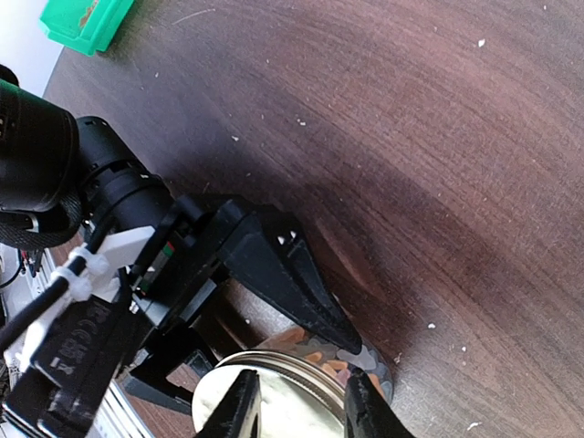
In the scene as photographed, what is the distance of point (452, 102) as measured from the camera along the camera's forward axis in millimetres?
137

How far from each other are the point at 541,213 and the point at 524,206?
0.01m

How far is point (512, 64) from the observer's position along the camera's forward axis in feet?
0.40

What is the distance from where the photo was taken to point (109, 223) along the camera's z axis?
132 mm

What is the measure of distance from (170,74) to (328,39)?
0.467 ft

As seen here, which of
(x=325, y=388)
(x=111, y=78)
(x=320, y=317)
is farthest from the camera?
(x=111, y=78)

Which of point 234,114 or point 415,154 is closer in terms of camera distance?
point 415,154

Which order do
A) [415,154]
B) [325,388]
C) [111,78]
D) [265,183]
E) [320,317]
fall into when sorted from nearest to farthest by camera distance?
[325,388]
[320,317]
[415,154]
[265,183]
[111,78]

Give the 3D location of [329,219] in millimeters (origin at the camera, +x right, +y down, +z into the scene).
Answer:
(18, 1, 164)

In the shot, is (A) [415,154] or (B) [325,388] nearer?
(B) [325,388]

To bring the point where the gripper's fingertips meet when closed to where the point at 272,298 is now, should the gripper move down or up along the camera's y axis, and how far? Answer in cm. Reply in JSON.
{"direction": "up", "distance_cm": 2.2}

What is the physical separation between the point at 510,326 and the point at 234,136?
194 millimetres

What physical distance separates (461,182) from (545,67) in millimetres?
84

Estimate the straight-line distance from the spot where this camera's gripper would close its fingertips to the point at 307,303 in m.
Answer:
0.04

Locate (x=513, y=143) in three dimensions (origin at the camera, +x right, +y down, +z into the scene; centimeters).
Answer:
(10.6, -3.6, 12.3)

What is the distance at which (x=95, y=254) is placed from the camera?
92 mm

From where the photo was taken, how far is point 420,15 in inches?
5.62

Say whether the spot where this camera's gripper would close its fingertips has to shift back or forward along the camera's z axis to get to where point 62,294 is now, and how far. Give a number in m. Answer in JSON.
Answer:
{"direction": "back", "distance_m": 0.020}

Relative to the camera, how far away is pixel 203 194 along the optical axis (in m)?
0.12

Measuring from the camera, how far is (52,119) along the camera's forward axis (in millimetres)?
109

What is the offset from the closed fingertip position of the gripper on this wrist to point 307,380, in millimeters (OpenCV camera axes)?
(2, 5, 10)

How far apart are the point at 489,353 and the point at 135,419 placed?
0.33m

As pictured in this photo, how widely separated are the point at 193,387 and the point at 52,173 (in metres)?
0.18

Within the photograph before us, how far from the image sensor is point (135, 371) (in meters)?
0.13

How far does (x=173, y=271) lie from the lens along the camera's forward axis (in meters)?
0.12

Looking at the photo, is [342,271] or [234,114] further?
[234,114]

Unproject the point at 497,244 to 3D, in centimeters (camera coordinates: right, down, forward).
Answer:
(9.6, 1.3, 12.6)
